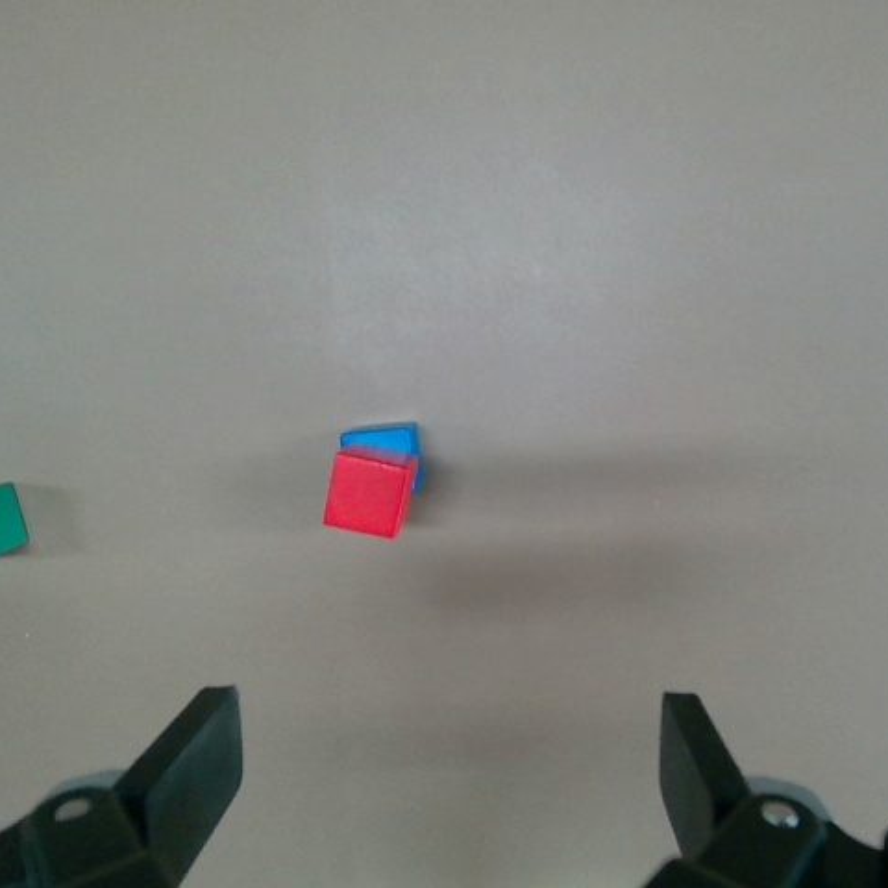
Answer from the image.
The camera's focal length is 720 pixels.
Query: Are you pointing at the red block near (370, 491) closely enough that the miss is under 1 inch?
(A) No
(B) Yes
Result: A
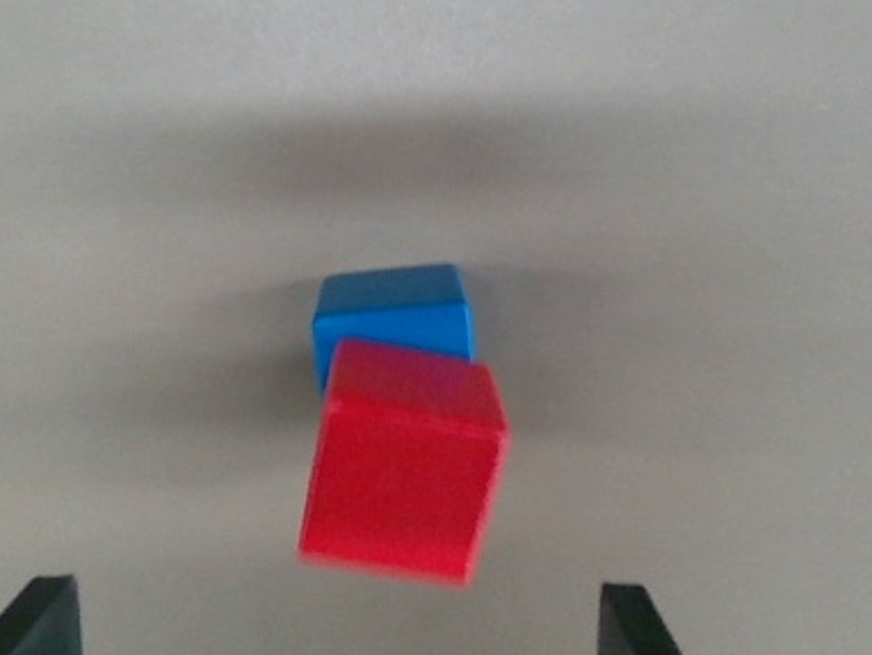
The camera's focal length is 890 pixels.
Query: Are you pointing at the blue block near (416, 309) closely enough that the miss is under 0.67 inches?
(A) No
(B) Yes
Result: A
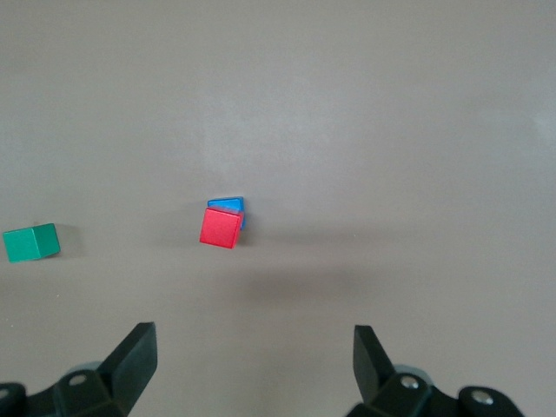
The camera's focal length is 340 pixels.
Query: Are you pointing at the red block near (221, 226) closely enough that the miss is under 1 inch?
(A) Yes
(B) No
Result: B
